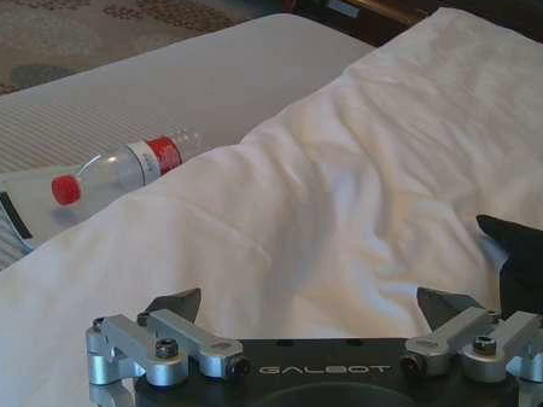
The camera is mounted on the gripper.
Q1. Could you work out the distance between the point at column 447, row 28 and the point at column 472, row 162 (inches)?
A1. 31.4 in

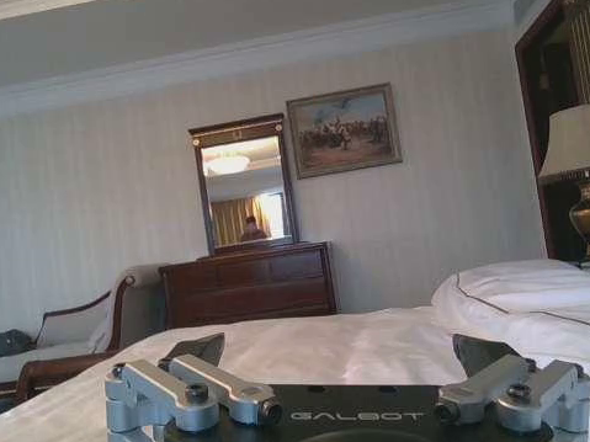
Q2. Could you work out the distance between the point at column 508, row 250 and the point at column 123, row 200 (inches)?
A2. 111.5 in

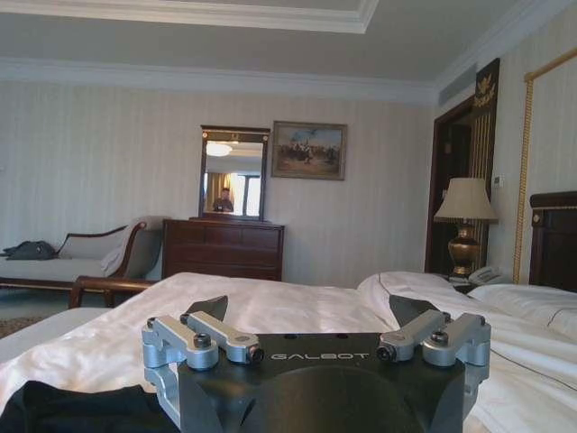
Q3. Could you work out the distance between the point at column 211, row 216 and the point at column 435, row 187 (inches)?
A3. 90.3 in

